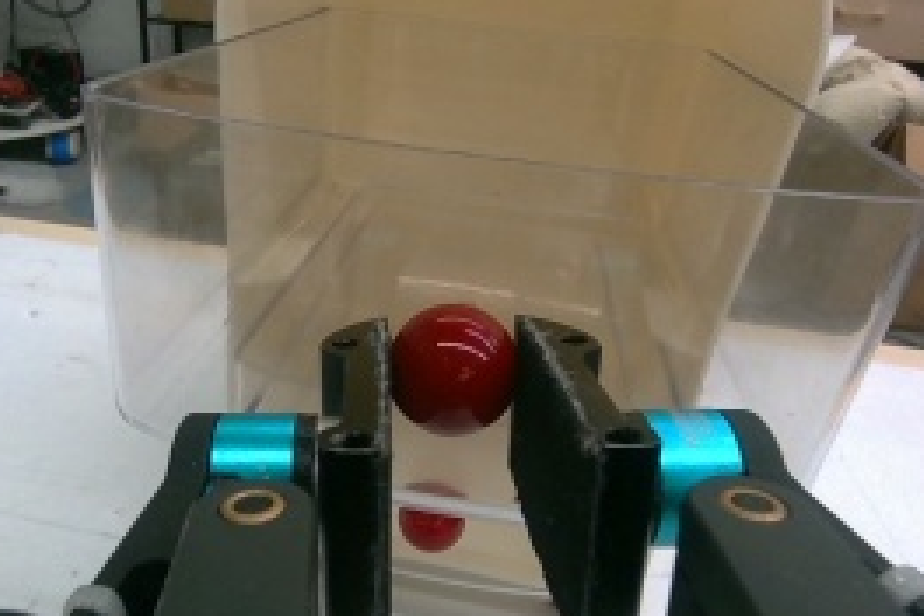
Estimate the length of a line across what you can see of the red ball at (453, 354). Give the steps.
Actual size ≈ 1.9 cm
Endpoints: (453, 306), (453, 432)
Apparent size = 432 − 306 = 126 px
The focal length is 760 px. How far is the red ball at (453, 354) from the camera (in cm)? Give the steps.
Depth = focal length × actual size ÷ apparent size = 760 × 1.9 ÷ 126 = 11.5 cm
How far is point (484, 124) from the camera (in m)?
0.285
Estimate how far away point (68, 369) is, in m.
0.344
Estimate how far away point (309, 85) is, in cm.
23.3
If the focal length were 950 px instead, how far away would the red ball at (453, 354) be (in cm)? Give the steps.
Depth = focal length × actual size ÷ apparent size = 950 × 1.9 ÷ 126 = 14.3 cm
